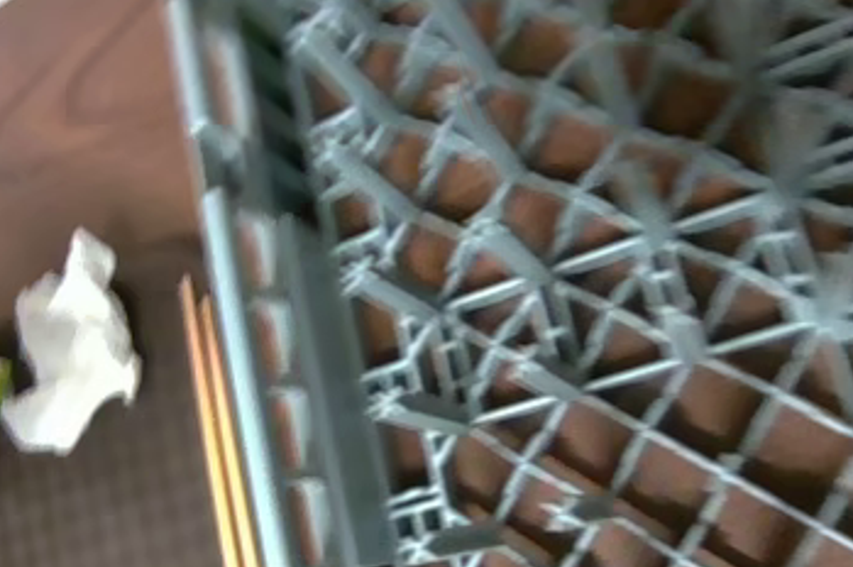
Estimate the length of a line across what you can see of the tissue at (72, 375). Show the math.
Actual span: about 12.6 cm
Edge pixels: (61, 453), (92, 235)
Span in the image = sqrt((92 - 61)^2 + (453 - 235)^2) = 220 px
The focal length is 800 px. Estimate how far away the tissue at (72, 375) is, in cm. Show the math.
Distance from the camera = focal length * actual span / span in the image = 800 * 12.6 / 220 = 45.8 cm
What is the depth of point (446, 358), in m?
0.369
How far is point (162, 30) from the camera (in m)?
0.474
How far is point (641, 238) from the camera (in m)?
0.339
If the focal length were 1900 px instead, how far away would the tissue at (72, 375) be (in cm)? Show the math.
Distance from the camera = focal length * actual span / span in the image = 1900 * 12.6 / 220 = 108.8 cm
